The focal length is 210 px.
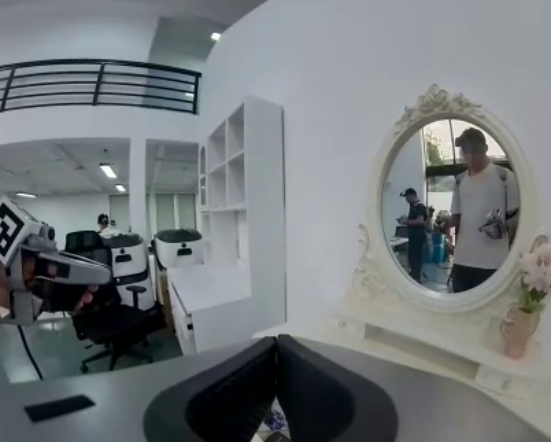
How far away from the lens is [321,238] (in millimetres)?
1000

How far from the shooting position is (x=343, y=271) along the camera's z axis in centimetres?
88.5

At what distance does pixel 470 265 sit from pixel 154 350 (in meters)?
2.310

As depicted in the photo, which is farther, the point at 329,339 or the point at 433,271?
the point at 329,339

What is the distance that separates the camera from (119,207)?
4427 millimetres

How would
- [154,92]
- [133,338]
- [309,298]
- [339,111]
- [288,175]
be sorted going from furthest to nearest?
[154,92]
[133,338]
[288,175]
[309,298]
[339,111]

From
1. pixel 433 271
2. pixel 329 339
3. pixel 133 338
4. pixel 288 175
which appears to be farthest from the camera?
pixel 133 338

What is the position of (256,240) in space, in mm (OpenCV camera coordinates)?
(-103, 109, 1148)

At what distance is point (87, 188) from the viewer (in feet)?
12.950

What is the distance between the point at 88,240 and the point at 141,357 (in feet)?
3.638

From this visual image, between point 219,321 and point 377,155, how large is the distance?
1079mm

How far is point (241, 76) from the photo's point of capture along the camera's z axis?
5.769 ft

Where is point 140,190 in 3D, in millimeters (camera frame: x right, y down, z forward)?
(-1841, -442, 2580)

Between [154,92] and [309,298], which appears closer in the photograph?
[309,298]

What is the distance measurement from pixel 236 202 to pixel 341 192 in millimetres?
719

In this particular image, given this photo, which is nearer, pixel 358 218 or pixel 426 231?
pixel 426 231

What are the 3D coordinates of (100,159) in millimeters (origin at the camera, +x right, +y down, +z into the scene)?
(-3205, -1169, 3160)

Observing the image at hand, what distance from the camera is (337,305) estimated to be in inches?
30.25

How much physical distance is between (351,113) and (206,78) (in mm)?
2971

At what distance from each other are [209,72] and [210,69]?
0.053 m

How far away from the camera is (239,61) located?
1812mm

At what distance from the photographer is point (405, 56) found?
1.919 ft

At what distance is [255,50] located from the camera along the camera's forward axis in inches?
60.18
